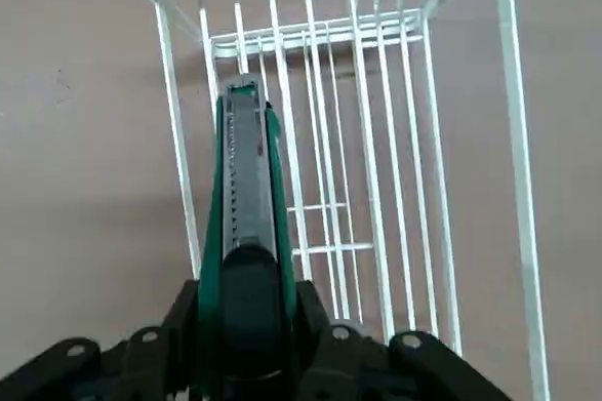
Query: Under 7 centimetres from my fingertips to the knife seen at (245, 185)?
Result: Yes.
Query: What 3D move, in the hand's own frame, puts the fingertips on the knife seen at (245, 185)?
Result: Left 0.3 centimetres; up 4.3 centimetres; forward 0.8 centimetres.
